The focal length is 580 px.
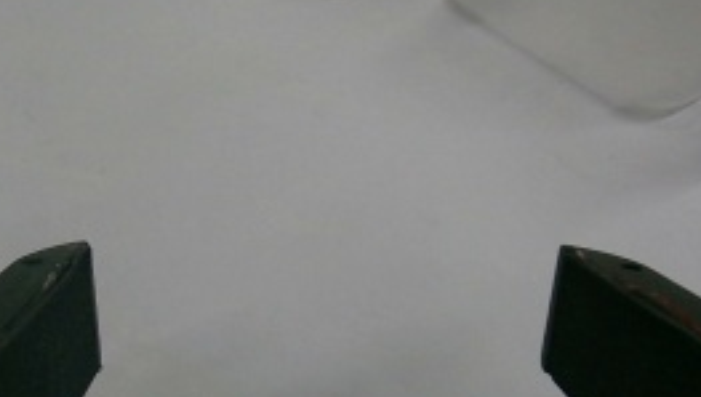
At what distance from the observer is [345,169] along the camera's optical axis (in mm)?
230

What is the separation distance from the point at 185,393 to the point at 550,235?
0.14 metres

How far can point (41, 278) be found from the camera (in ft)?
0.26

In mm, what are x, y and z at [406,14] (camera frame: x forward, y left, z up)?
(307, -27, 92)

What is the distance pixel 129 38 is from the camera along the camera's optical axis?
285 millimetres

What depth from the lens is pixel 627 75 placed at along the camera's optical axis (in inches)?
9.78

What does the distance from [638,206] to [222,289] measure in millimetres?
152

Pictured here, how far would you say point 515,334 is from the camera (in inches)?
7.28

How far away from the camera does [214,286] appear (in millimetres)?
189

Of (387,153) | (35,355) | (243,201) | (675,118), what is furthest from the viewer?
(675,118)

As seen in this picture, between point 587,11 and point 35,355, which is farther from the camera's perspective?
point 587,11

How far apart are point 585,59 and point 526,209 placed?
81 mm

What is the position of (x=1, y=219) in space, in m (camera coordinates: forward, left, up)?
(0.202, 0.131, -0.008)

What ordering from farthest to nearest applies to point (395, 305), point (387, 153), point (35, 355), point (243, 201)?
point (387, 153), point (243, 201), point (395, 305), point (35, 355)

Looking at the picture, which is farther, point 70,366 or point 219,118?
point 219,118

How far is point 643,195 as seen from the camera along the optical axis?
0.23 m

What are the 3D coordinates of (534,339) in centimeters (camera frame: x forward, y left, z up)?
(18.4, -5.6, -4.4)

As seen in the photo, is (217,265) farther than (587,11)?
No

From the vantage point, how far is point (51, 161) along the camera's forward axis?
224 mm

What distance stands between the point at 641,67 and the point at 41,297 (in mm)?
235

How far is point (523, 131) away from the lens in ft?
0.82

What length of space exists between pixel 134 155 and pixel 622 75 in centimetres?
19.8

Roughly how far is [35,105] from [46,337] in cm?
20.9
